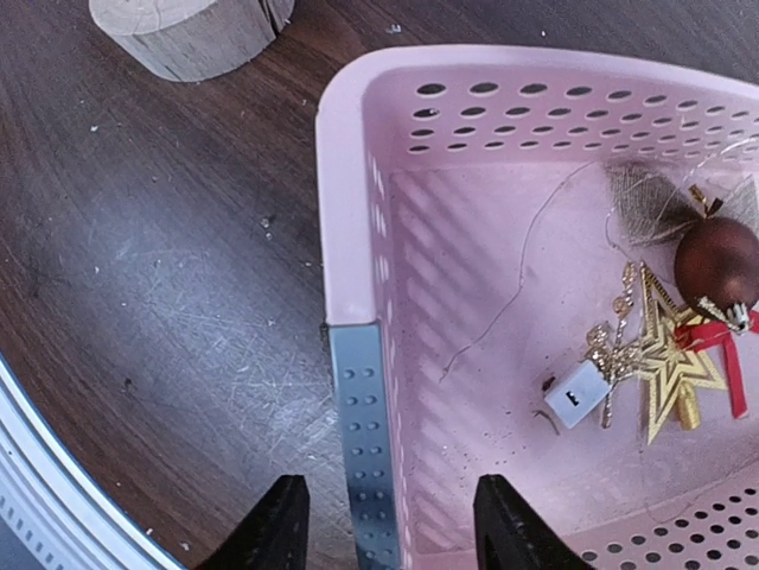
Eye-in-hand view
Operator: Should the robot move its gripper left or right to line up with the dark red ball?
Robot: right
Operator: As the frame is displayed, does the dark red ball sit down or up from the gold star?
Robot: up
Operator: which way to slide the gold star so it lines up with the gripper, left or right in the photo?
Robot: left
